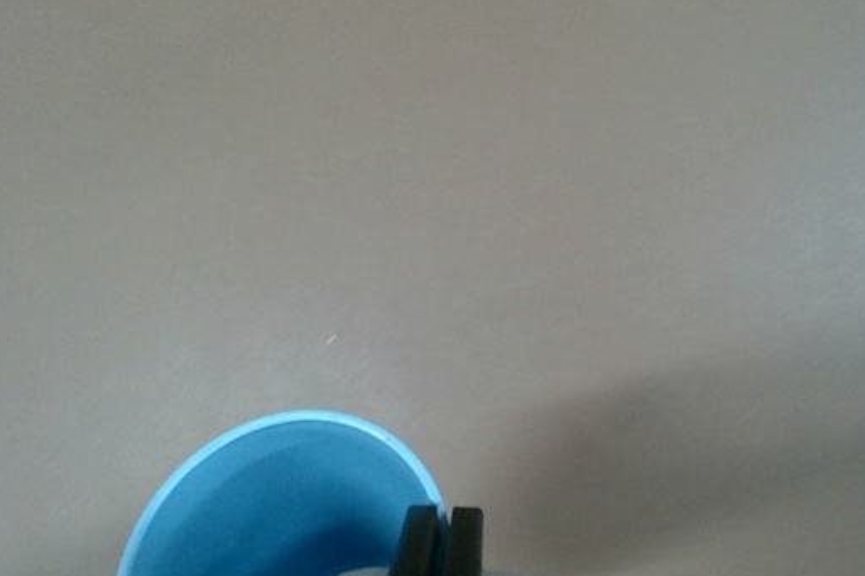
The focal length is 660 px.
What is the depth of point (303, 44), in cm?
40.4
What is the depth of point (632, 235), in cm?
36.9
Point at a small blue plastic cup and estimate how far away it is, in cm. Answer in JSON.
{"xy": [298, 499], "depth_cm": 18.2}
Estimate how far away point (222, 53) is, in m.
0.409
